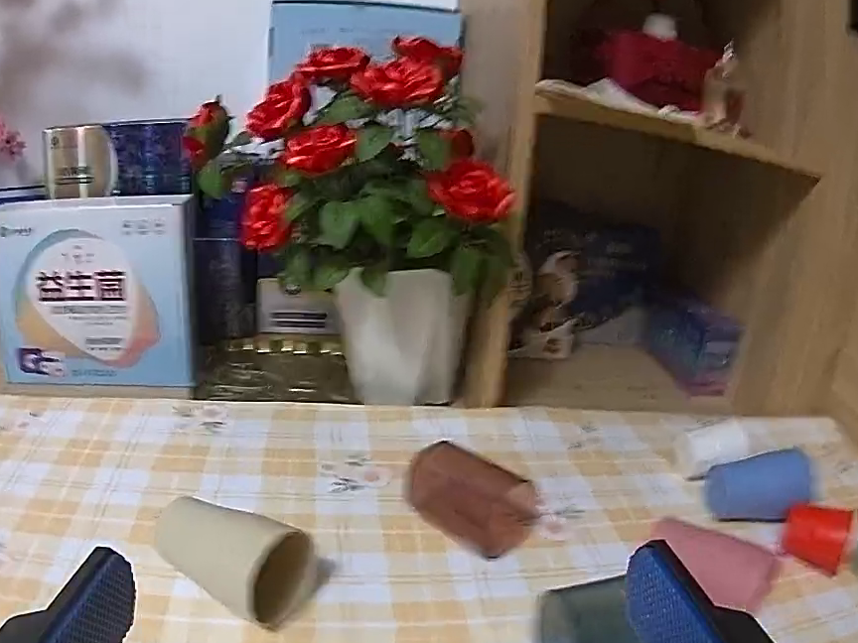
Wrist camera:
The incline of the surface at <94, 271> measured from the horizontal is 89 degrees.
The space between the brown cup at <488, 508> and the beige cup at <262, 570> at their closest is 4.3 inches.
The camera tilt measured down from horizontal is 20 degrees.
